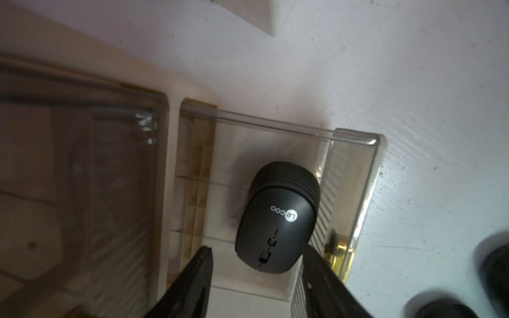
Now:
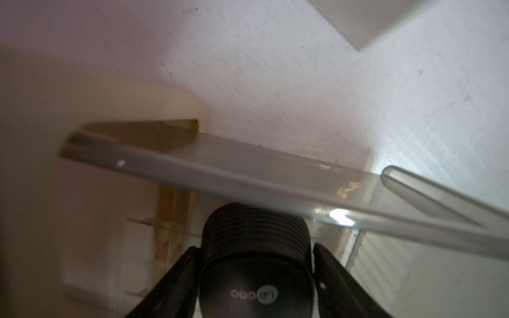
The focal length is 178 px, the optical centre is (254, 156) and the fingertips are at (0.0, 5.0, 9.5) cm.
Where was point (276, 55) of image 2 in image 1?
[225, 50]
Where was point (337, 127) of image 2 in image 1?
[272, 85]
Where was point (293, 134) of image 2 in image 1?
[246, 96]
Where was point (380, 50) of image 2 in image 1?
[284, 32]
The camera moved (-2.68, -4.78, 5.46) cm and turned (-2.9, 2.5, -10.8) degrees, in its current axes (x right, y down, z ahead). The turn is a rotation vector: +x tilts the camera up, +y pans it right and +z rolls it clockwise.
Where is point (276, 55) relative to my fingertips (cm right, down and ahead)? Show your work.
Match in image 1: (225, 50)
Lens distortion: small
With the camera's turn undone = (225, 50) rotated by (2.9, -2.5, 10.8) degrees = (238, 32)
Shift in x = 238 - 276 = -38 px
Pixels from centre = 238 - 254 = -16 px
Depth = (focal length * move right - pixels from centre * move ahead) / shift = (178 * (-2.68) - (-16) * 5.46) / (-38) = (-477.04 - (-87.36)) / (-38) = -389.68 / (-38) = 10.3 cm
Right of the camera ≈ 1.2 cm
Down from the camera ≈ -5.5 cm
From the fingertips = (right, down, depth) - fingertips = (1.2, -5.5, 10.3) - (0.0, 5.0, 9.5) = (1.2, -10.5, 0.8) cm
Would the fingertips close on that exact spot? no
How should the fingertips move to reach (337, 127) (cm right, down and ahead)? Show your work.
Match in image 1: (272, 85)
Lens distortion: small
With the camera's turn undone = (272, 85) rotated by (2.9, -2.5, 10.8) degrees = (279, 79)
Shift in x = 279 - 337 = -58 px
Pixels from centre = 279 - 254 = 25 px
Depth = (focal length * move right - pixels from centre * move ahead) / shift = (178 * (-2.68) - 25 * 5.46) / (-58) = (-477.04 - 136.5) / (-58) = -613.54 / (-58) = 10.6 cm
Right of the camera = (x - centre x) * depth / focal length = (337 - 254) * 10.6 / 178 = 4.9 cm
Down from the camera = (y - centre y) * depth / focal length = (127 - 156) * 10.6 / 178 = -1.7 cm
From the fingertips = (right, down, depth) - fingertips = (4.9, -1.7, 10.6) - (0.0, 5.0, 9.5) = (4.9, -6.7, 1.1) cm
Would the fingertips close on that exact spot? no
